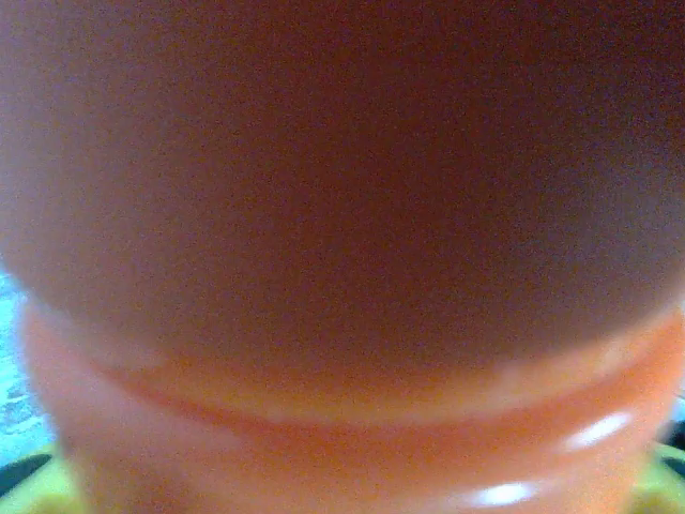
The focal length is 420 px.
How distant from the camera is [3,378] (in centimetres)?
35.1

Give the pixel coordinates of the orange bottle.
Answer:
[343,321]
